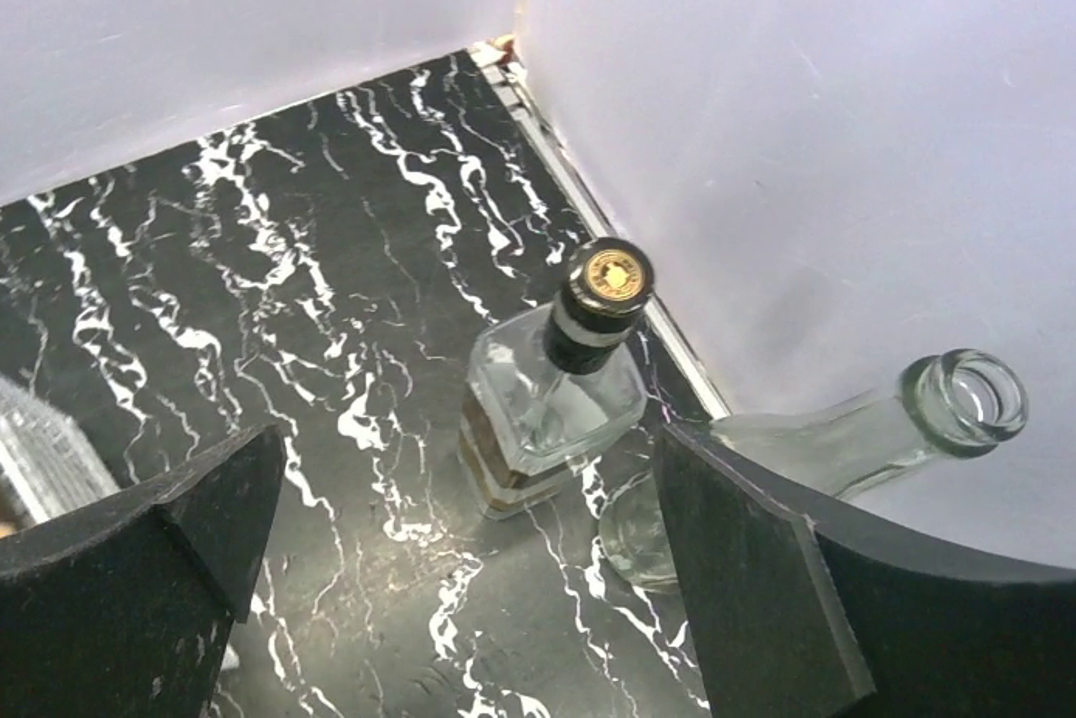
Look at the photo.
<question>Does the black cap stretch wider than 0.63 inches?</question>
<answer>Yep.</answer>
